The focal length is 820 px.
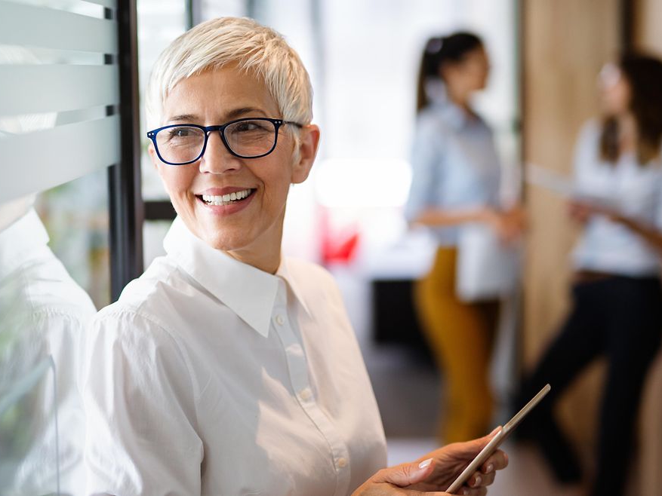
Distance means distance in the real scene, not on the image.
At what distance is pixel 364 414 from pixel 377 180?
5.19 metres

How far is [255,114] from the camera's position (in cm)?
100

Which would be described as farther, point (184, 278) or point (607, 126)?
point (607, 126)

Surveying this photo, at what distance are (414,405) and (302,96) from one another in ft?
11.7

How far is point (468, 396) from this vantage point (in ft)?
10.4

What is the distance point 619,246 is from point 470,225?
1.71ft

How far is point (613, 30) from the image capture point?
3.56 meters

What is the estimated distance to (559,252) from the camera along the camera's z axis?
3651mm

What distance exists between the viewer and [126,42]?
46.0 inches

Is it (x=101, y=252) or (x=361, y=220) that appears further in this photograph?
(x=361, y=220)

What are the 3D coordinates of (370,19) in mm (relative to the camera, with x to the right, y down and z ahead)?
(286, -1668, 5972)

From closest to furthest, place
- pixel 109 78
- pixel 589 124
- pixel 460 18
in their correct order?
1. pixel 109 78
2. pixel 589 124
3. pixel 460 18

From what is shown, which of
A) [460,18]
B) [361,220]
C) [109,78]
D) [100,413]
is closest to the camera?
[100,413]

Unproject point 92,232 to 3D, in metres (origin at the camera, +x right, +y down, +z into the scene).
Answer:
(-0.34, -0.02, 1.16)

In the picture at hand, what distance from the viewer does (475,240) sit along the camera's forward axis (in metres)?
3.05

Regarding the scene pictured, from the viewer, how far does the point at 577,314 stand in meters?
3.01

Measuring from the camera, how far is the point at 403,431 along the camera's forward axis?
3999 mm

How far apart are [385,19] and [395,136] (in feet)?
2.83

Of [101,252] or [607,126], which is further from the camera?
[607,126]

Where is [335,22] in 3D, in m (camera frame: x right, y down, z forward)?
(0.03, -1.65, 5.97)

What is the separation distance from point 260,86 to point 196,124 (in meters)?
0.09

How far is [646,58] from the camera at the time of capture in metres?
2.93

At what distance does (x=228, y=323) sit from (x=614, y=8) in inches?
121
